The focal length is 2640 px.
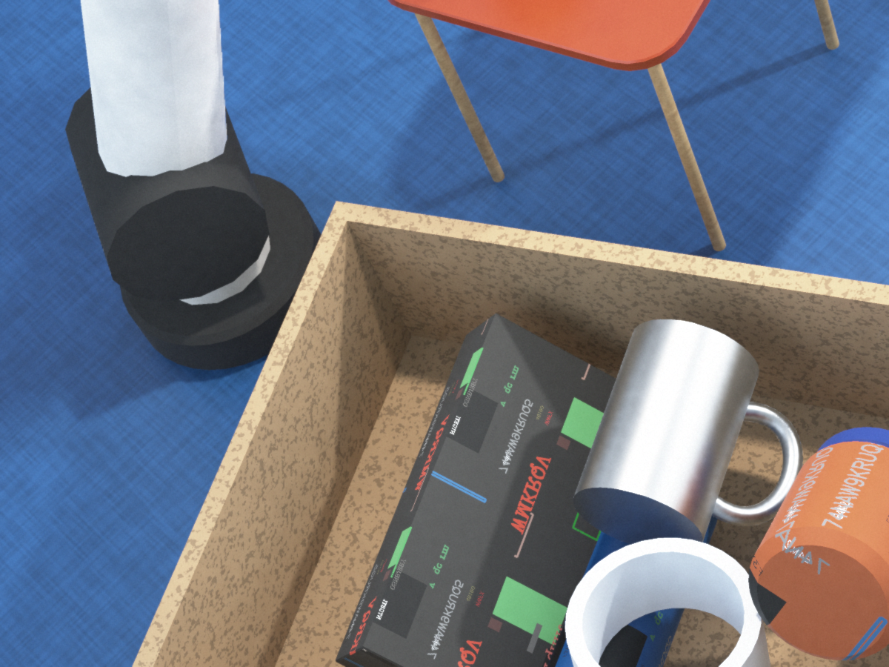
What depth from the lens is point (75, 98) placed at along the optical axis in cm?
166.9

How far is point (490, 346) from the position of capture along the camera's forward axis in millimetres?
1362

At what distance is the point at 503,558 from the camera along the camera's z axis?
4.365 ft

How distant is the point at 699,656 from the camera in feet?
4.382

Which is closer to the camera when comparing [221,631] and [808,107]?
[221,631]

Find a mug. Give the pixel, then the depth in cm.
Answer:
[678,437], 126.7 cm

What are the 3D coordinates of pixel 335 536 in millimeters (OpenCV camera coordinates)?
(-60, 110, 1436)

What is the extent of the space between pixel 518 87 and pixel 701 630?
1.261 feet

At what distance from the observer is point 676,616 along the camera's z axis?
1311mm

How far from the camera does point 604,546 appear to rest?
52.07 inches

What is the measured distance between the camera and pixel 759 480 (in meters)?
1.379

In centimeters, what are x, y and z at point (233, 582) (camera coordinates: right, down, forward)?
(-10.8, 12.7, 134.7)

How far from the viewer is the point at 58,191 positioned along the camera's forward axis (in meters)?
1.632

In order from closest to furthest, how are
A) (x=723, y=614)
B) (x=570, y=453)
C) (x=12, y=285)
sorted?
1. (x=723, y=614)
2. (x=570, y=453)
3. (x=12, y=285)

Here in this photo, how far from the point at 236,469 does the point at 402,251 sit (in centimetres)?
15.7

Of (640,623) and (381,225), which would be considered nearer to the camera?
(640,623)

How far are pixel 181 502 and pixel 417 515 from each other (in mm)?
211

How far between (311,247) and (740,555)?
0.319 m
